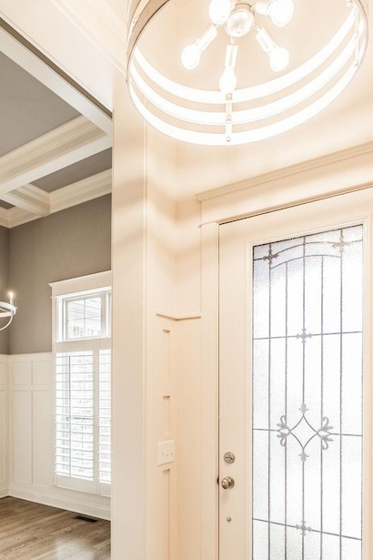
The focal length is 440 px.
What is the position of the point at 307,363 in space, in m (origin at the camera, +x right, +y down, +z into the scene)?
(0.58, 0.41, 2.09)

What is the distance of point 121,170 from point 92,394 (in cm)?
283

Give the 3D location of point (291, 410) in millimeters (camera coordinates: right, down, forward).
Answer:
(517, 646, 2101)

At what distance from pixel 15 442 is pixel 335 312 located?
183 inches

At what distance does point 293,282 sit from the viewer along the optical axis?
2199mm

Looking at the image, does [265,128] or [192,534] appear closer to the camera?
[265,128]

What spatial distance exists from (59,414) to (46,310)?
4.13 feet

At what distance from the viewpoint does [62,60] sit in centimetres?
227

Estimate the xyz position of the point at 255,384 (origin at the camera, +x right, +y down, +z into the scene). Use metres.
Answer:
(0.36, 0.55, 2.23)

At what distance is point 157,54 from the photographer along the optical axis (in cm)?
262

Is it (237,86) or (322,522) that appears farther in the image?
(237,86)

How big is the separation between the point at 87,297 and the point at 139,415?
291 centimetres

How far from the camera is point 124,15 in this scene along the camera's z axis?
2360 millimetres

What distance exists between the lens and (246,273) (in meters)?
2.33

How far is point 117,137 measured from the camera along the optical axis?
2564 millimetres

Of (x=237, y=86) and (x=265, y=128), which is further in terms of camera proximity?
(x=237, y=86)

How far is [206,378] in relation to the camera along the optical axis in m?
2.35

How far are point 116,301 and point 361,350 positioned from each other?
1260mm

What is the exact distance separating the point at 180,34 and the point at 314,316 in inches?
75.4

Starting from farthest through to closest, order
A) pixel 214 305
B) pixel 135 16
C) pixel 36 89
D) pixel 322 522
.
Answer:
pixel 36 89 > pixel 214 305 > pixel 322 522 > pixel 135 16

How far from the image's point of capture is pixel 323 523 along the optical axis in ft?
6.34

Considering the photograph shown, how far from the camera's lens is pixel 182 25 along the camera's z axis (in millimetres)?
2825

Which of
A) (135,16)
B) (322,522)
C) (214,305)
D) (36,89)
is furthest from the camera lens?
(36,89)
